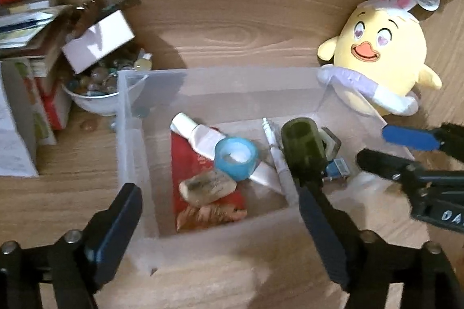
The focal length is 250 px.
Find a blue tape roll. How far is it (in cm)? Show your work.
Position in the image: (236, 154)
Edge pixels: (216, 144), (254, 168)
Apparent size = √((254 - 216)² + (168 - 144)²) = 45 px
Actual size ≈ 4.1 cm
Depth = focal length × actual size / apparent size = 250 × 4.1 / 45 = 22.8 cm
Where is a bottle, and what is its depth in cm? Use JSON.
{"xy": [202, 138], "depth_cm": 24.9}
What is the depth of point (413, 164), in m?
0.129
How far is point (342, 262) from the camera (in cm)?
6.3
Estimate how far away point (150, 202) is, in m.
0.204
